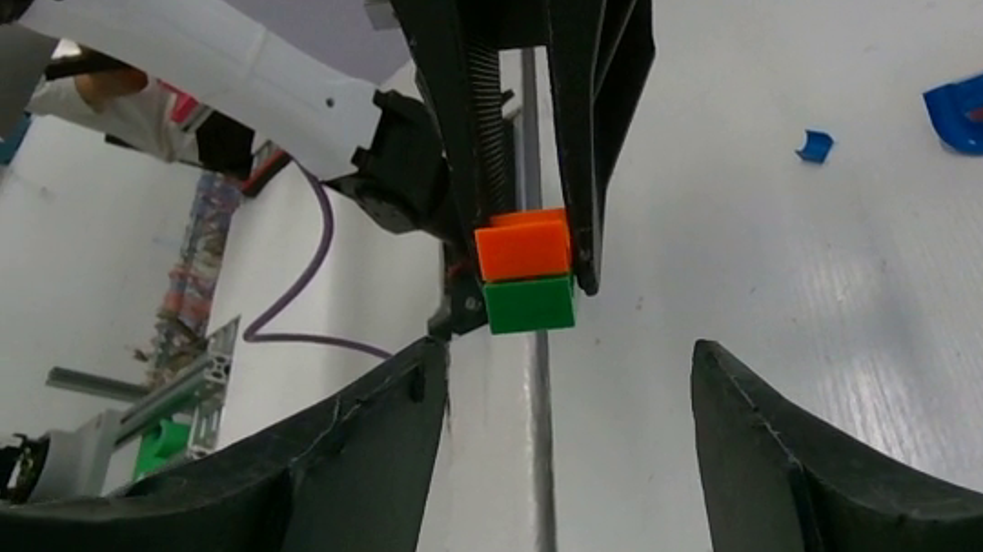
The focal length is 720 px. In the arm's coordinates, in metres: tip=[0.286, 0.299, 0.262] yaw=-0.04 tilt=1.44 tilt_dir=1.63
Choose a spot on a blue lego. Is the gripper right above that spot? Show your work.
Blue lego: at (980, 113)
Spot straight below the gripper: (565, 352)
Error right in the picture ≈ 0.070 m
Error up in the picture ≈ 0.185 m
Picture right, in the arm's axes = (cos(yaw), sin(yaw)) = (cos(-0.04), sin(-0.04)) = (0.999, -0.040)
Picture up, in the arm's axes = (-sin(yaw), cos(yaw)) = (0.040, 0.999)
Move = error right × picture right + error up × picture up = 0.070 × (0.999, -0.040) + 0.185 × (0.040, 0.999) = (0.077, 0.182) m
Target = tip + move = (0.286, 0.299) + (0.077, 0.182) = (0.363, 0.481) m
Length of the move = √(0.077² + 0.182²) = 0.198 m
Lined up (within 0.02 m)? 0.198 ≥ 0.02, so no
